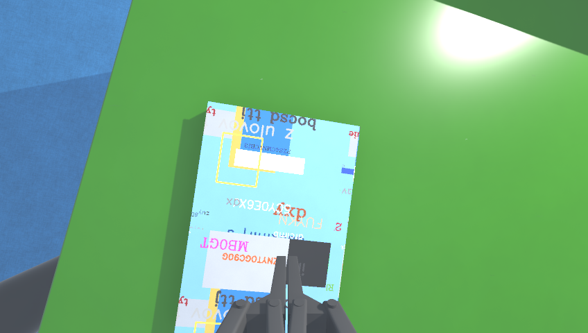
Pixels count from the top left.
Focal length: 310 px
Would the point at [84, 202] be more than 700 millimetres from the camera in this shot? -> no
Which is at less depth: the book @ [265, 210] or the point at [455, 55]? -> book @ [265, 210]
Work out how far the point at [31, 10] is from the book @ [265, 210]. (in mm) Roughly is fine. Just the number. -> 1061
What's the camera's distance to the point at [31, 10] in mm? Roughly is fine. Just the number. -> 895
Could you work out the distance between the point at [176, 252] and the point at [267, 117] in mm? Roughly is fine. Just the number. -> 159
